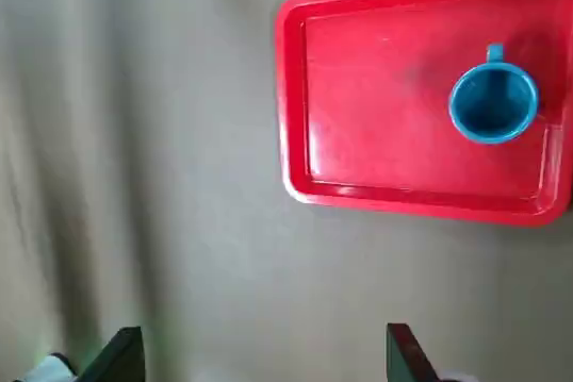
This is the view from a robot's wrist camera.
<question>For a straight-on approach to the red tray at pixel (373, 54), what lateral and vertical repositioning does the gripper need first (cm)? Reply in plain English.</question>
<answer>10.7 cm to the right and 17.0 cm up, roughly.</answer>
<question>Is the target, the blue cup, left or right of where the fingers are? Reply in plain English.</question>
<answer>It's right for the blue cup.</answer>
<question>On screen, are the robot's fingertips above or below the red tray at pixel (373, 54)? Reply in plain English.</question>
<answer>In the picture, the robot's fingertips are below the red tray at pixel (373, 54).</answer>
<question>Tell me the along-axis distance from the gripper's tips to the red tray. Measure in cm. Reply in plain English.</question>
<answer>Estimated 36.7 cm.</answer>
